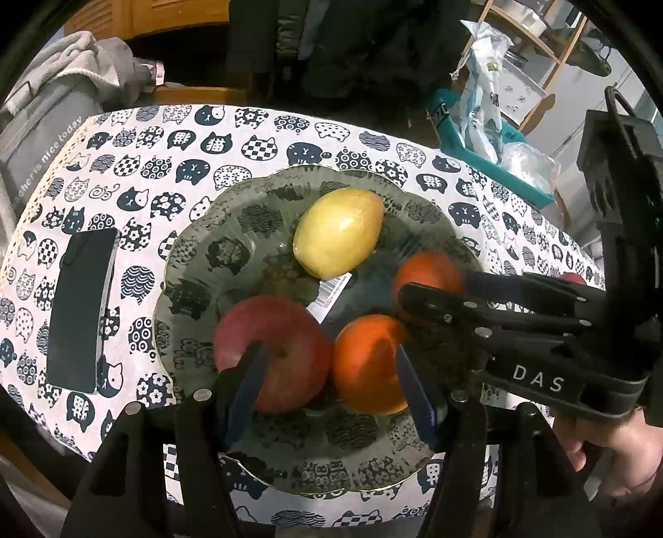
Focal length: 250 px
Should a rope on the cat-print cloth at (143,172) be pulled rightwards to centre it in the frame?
Yes.
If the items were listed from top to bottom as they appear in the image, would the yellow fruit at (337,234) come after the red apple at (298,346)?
No.
